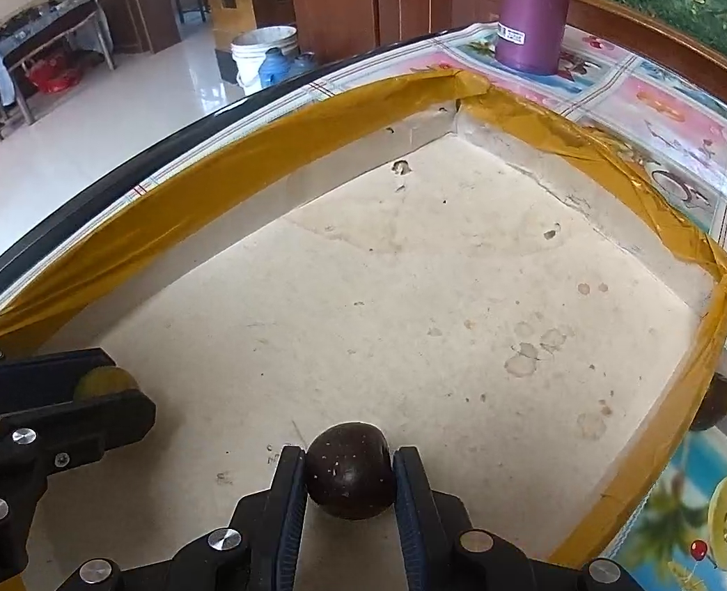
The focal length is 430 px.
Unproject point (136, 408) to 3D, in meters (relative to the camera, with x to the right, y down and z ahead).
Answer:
(-0.071, 0.034, 0.118)

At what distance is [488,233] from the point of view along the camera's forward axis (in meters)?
0.194

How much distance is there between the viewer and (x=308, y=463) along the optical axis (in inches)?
4.36

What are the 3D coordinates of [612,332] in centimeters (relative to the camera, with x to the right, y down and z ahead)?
(10.5, 1.3, 15.9)

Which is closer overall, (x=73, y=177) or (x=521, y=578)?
(x=521, y=578)

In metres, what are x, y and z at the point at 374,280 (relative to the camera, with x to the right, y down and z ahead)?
(0.005, -0.006, 0.180)

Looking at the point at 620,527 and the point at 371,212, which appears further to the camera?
the point at 371,212

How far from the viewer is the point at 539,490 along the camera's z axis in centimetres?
12.3

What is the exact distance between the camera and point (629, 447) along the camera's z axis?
0.126m

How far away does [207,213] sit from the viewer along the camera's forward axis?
179 mm

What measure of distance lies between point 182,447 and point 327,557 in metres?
0.064

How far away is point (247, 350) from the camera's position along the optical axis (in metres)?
0.161

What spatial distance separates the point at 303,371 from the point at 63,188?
216.1cm

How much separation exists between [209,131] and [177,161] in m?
0.035

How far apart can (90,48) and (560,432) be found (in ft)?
14.193

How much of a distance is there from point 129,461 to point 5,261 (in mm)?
185

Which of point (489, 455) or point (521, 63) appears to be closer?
point (489, 455)

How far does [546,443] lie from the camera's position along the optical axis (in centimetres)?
13.3

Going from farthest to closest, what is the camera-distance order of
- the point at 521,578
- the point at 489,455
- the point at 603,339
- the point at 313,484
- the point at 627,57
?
1. the point at 627,57
2. the point at 603,339
3. the point at 489,455
4. the point at 313,484
5. the point at 521,578

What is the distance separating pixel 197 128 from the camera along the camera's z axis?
27.3 centimetres

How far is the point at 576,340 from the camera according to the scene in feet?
0.517

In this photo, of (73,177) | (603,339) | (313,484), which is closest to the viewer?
(313,484)

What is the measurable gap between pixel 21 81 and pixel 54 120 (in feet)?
3.016
